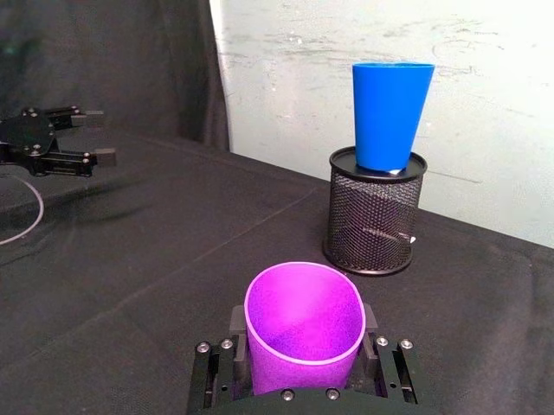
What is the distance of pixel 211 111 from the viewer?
1.000m

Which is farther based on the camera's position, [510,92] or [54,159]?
[510,92]

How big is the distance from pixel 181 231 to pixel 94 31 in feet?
2.033

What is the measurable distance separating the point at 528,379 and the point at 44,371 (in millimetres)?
319

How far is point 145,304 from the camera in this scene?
284 millimetres

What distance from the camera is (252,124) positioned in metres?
0.992

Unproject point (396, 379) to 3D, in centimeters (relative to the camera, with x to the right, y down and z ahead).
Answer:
(4.4, 6.3, 12.5)

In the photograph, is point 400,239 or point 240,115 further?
point 240,115

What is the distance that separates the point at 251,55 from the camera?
90.0 cm

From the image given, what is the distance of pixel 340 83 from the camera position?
747mm

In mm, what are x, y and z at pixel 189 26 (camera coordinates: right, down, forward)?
(-226, -472, 876)

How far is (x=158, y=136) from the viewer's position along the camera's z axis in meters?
0.760

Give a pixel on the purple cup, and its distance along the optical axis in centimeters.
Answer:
(304,331), 17.4 centimeters

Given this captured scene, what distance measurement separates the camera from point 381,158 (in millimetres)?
283

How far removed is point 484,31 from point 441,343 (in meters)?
0.523

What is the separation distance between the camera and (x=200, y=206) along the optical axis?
0.449 meters

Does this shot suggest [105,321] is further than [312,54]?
No

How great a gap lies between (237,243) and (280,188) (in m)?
0.156
